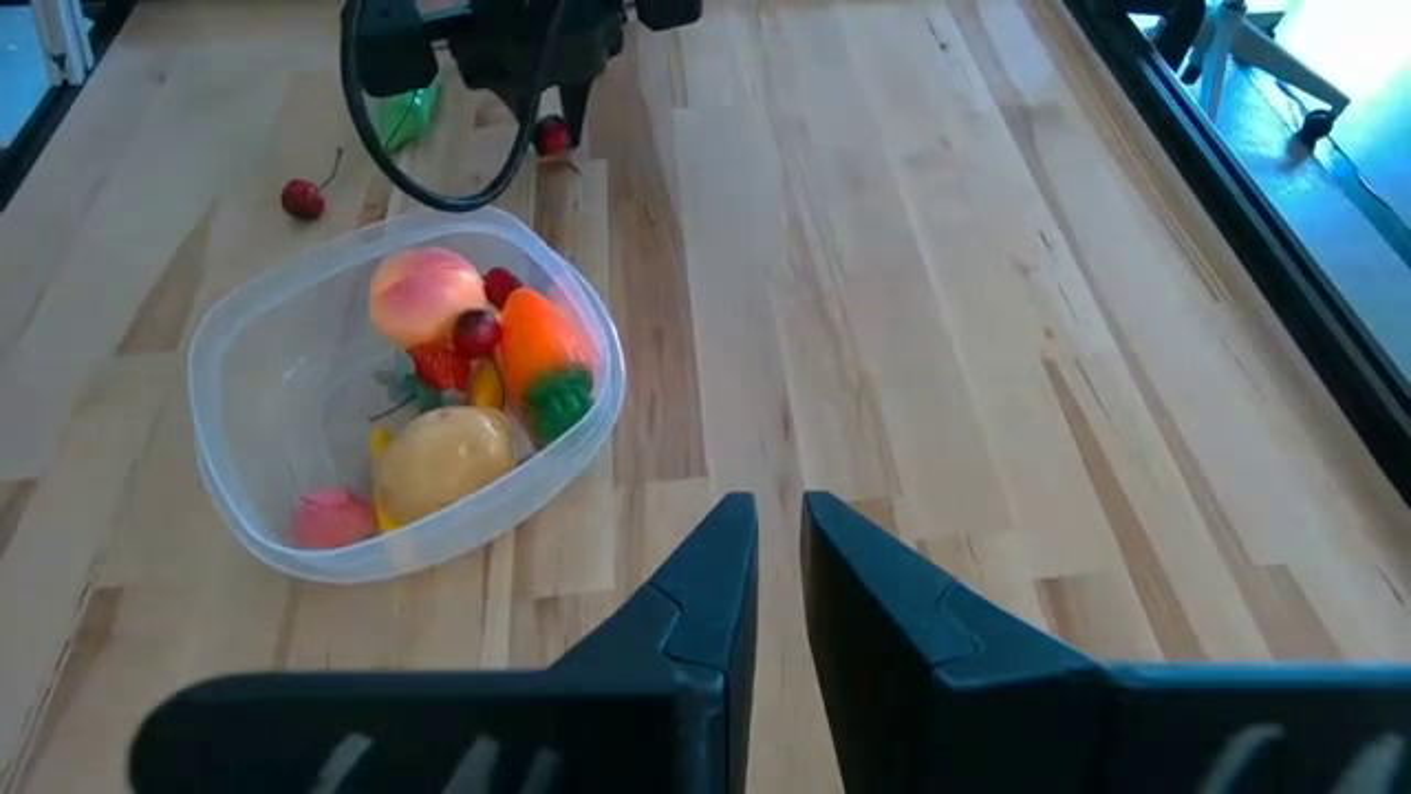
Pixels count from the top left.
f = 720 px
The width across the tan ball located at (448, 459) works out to 3.9 centimetres.
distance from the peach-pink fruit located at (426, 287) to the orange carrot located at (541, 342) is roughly 6.2 centimetres
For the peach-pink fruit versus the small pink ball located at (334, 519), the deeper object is the peach-pink fruit.
